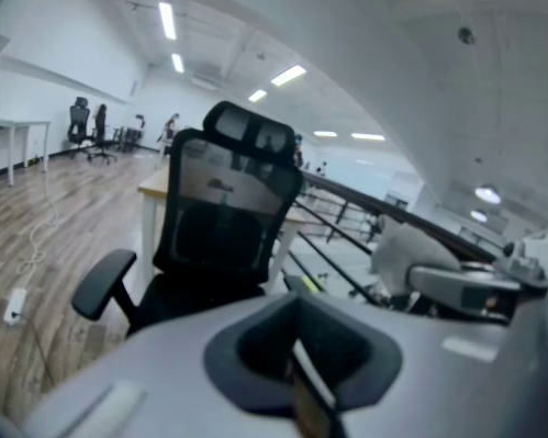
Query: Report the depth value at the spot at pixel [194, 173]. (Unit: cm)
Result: 55.0 cm
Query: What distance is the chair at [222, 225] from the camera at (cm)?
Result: 60.8 cm
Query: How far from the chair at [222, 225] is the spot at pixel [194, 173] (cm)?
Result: 20.9 cm
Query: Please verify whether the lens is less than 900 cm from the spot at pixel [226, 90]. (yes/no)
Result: Yes
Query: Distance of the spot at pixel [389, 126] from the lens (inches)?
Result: 73.9 in
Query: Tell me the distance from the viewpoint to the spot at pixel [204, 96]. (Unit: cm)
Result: 462.9 cm
